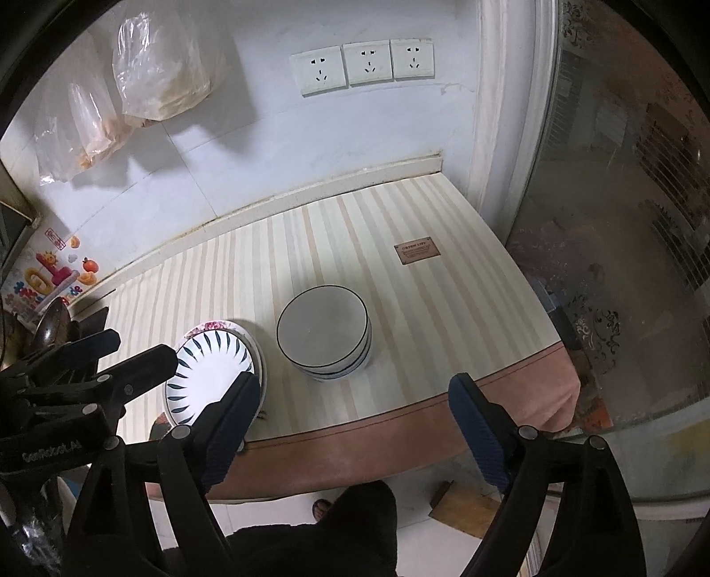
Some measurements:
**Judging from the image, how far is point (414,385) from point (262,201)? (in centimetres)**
Around 49.4 cm.

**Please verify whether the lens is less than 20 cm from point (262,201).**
Nope.

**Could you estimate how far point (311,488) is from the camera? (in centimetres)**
31.6 cm.

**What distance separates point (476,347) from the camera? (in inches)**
15.2 in from the camera.

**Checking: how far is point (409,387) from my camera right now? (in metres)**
I'd estimate 0.375 m.

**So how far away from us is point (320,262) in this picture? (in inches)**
I'd estimate 20.3 in.

